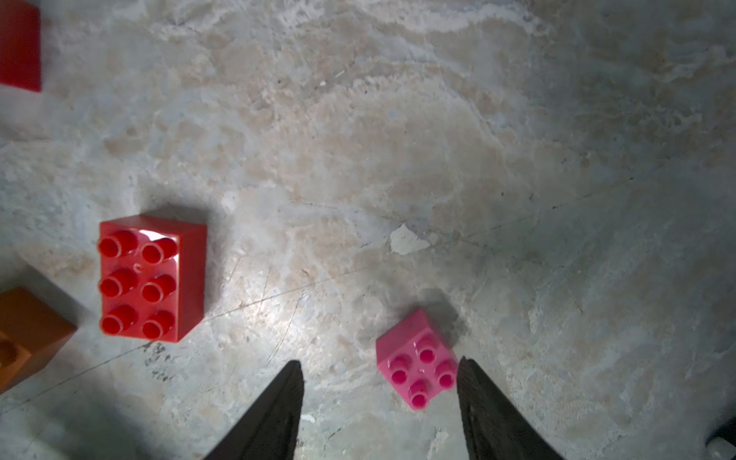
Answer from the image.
- pixel (245, 43) distance from lens: 11.1 cm.
- less depth (pixel (371, 361) vs pixel (107, 271)): Pixel (107, 271).
- range pixel (245, 43) to pixel (107, 271): 10.7 cm.
- front-most of pixel (185, 27), pixel (517, 427): Pixel (517, 427).
- pixel (157, 355) distance from lens: 13.6 cm.
- viewer distance to pixel (574, 266): 14.3 cm.
